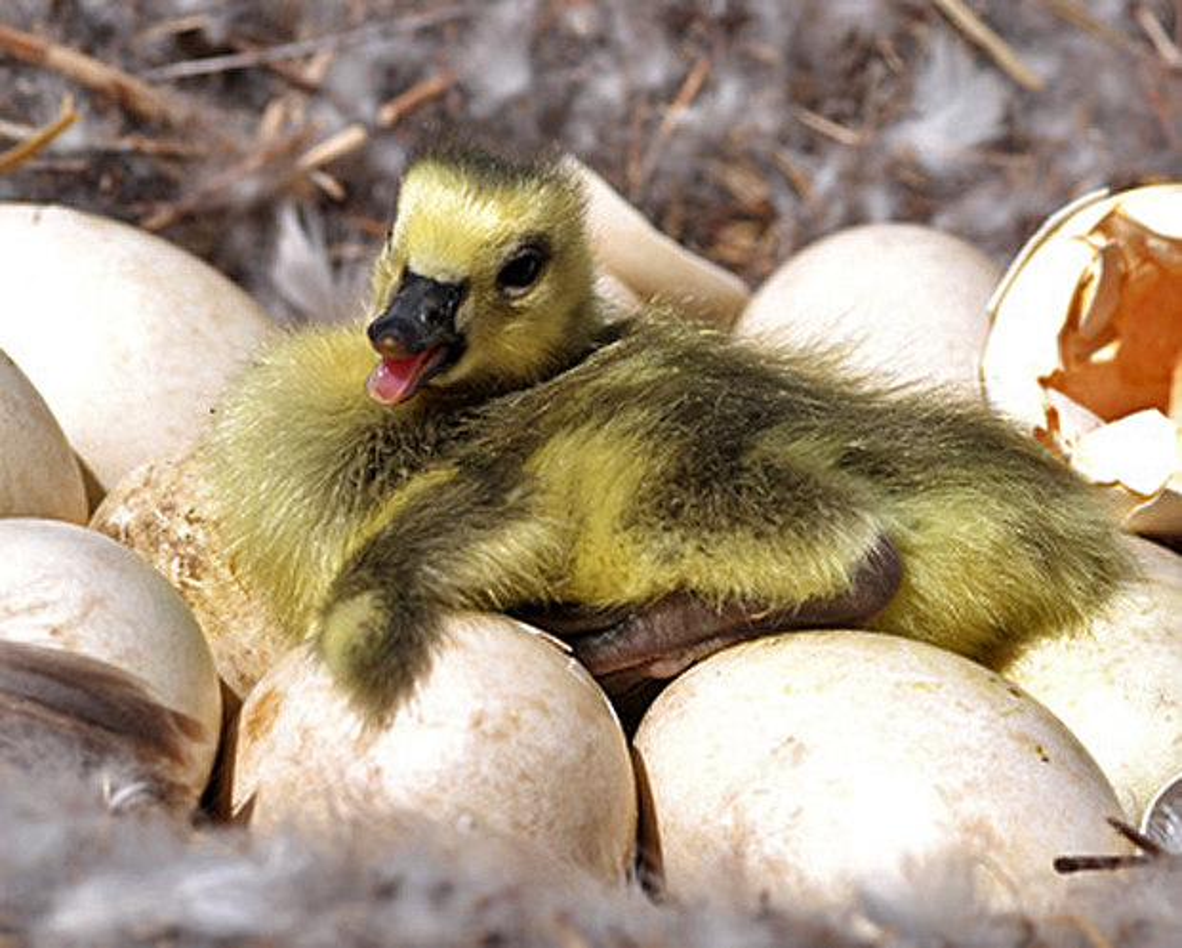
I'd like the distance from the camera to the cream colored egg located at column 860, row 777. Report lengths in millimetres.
Roughly 342 mm.
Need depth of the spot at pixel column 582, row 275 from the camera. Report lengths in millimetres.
Roughly 399 mm.
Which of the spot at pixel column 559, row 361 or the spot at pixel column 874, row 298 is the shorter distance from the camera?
The spot at pixel column 559, row 361.
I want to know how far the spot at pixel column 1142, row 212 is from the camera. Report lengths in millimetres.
Roughly 443 mm.
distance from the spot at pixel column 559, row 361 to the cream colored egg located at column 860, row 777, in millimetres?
Roughly 94 mm.
